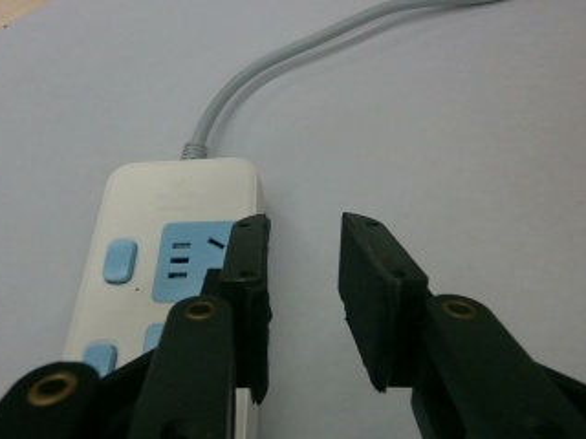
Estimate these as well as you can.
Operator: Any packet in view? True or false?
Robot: false
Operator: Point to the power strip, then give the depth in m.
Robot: (x=173, y=266), 0.155 metres
